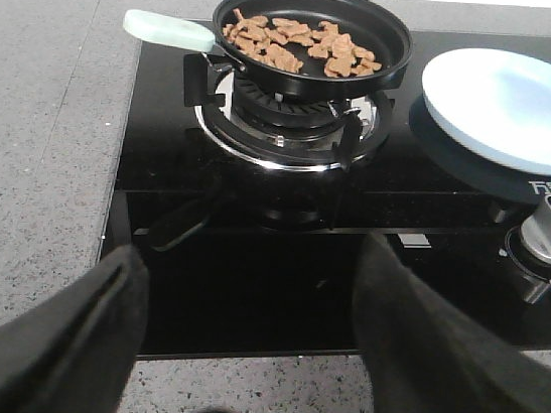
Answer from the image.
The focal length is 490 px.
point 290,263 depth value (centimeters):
33.9
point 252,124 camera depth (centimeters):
41.8
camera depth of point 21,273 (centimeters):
31.6
